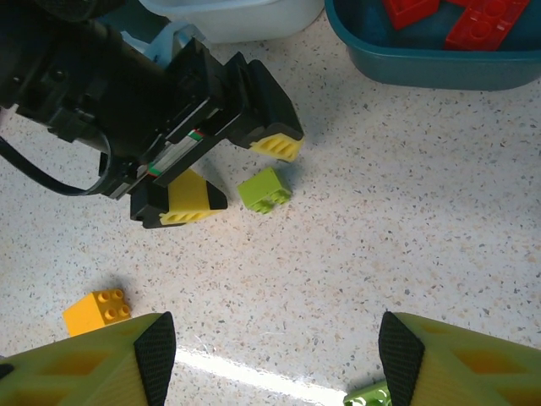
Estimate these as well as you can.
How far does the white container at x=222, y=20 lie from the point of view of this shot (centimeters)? I'd estimate 25.2 centimeters.
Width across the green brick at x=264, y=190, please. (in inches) Around 1.3 inches across.
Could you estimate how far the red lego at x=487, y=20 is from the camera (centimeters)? 21.8 centimeters, roughly.
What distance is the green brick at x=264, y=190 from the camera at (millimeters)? I'd say 244 millimeters.
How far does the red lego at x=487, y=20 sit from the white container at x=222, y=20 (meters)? 0.186 meters
